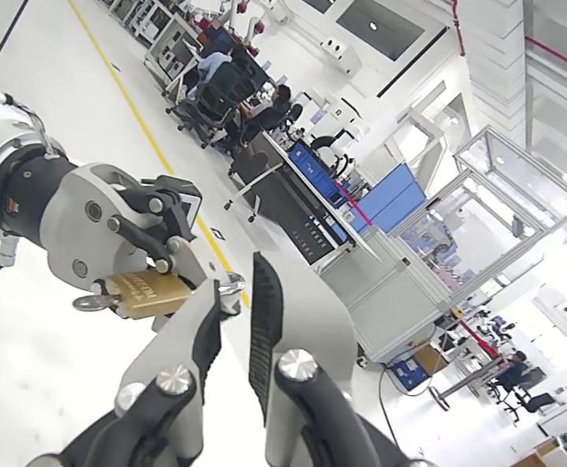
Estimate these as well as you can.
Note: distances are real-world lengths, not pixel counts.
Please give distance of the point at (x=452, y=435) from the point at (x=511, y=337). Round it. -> 3.2 m
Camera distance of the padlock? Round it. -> 0.2 m
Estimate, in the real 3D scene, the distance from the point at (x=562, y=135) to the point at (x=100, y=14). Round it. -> 6.9 m
